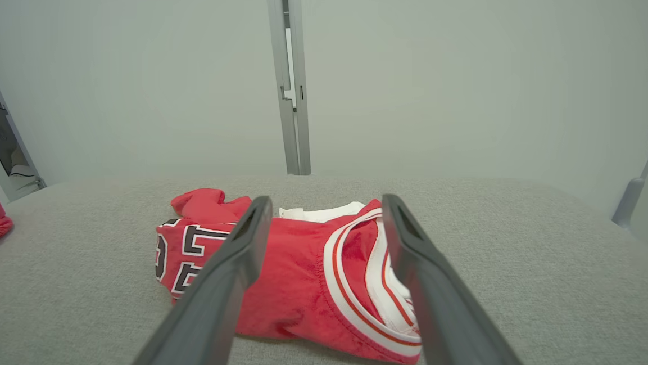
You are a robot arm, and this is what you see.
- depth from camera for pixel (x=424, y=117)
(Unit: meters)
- 0.755m.
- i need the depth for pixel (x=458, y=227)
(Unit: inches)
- 14.2in.
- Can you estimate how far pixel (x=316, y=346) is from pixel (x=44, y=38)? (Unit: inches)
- 44.9in.
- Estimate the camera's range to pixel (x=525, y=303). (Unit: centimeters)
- 25.4cm.
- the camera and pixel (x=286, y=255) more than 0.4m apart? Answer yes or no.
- No.
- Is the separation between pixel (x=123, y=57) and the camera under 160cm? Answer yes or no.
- Yes.
